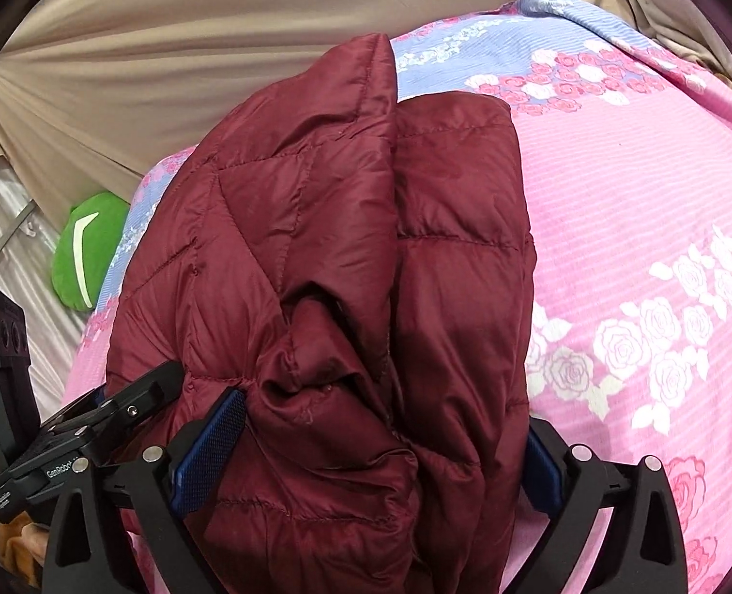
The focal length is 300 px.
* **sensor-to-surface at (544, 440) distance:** 76 mm
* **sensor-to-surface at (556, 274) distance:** 134 mm
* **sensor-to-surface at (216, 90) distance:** 461 mm
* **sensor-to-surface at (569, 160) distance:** 170 mm
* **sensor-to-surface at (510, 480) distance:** 78 mm
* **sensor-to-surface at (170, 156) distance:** 573 mm
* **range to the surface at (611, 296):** 110 mm
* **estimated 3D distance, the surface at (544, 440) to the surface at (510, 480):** 18 mm
